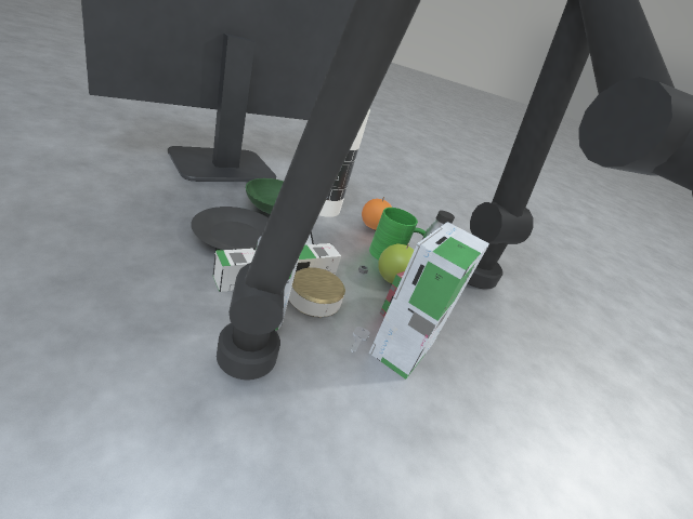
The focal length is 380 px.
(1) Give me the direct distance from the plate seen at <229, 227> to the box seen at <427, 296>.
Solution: Just about 41 centimetres.
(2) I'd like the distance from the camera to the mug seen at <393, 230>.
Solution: It's 72 centimetres away.
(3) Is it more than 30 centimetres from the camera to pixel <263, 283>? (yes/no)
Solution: yes
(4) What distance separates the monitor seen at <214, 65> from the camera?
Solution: Roughly 78 centimetres from the viewpoint.
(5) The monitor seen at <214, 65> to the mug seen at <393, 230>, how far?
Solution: I get 50 centimetres.
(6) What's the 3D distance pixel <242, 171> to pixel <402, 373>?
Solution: Somewhere around 61 centimetres.
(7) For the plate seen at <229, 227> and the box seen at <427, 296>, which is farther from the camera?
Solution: It would be the plate.
